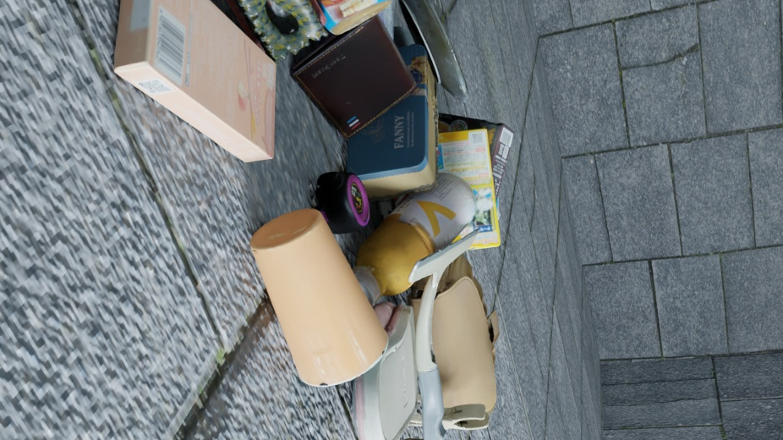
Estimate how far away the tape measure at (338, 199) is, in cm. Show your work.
Edge pixels: (342, 171), (342, 234)
True span ≈ 5.8 cm
Span in pixels = 234 − 171 = 63 px
Focal length ≈ 780 px
Distance = focal length × true span ÷ span in pixels = 780 × 5.8 ÷ 63 = 71.8 cm
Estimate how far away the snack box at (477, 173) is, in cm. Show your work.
Edge pixels: (460, 130), (476, 249)
True span ≈ 14.1 cm
Span in pixels = √((476 − 460)² + (249 − 130)²) = 120 px
Distance = focal length × true span ÷ span in pixels = 780 × 14.1 ÷ 120 = 91.7 cm
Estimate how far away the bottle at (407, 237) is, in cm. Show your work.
Edge pixels: (466, 182), (362, 290)
True span ≈ 15.4 cm
Span in pixels = √((466 − 362)² + (290 − 182)²) = 150 px
Distance = focal length × true span ÷ span in pixels = 780 × 15.4 ÷ 150 = 80.1 cm
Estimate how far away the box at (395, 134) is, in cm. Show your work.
Edge pixels: (400, 47), (400, 195)
True span ≈ 15.7 cm
Span in pixels = 195 − 47 = 148 px
Distance = focal length × true span ÷ span in pixels = 780 × 15.7 ÷ 148 = 82.7 cm
